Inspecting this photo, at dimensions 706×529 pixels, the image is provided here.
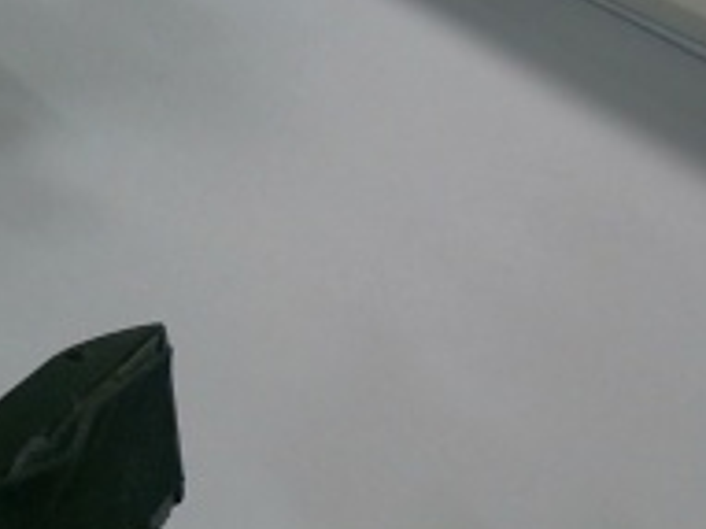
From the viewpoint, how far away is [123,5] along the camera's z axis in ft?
1.095

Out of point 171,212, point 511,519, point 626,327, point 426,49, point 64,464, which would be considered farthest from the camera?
point 426,49

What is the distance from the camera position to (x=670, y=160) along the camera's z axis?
0.234 meters

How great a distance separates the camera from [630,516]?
170 millimetres

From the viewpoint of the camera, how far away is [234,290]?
232 mm

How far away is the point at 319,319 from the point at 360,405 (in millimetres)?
29

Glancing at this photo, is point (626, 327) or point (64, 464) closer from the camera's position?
point (64, 464)

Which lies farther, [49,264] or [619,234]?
[49,264]

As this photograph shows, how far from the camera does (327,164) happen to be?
0.258 m

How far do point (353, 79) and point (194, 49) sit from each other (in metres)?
0.064

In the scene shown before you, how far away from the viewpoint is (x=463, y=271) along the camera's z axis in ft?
0.726

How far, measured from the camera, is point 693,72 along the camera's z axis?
10.06 inches

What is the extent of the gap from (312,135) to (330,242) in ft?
0.155

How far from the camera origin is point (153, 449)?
86mm

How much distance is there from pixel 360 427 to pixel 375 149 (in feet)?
0.322

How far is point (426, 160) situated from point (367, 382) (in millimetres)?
80

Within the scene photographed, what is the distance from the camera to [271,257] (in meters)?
0.238

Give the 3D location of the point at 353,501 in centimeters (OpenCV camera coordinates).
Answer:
(0.0, 5.5, 18.5)

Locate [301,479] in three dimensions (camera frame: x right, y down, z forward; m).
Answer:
(-0.012, 0.051, 0.192)

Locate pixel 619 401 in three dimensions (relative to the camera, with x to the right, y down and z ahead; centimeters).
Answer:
(6.5, 3.3, 18.8)

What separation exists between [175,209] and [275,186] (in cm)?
3.1

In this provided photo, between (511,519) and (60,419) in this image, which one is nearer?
(60,419)

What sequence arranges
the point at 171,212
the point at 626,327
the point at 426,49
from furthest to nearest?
the point at 426,49, the point at 171,212, the point at 626,327
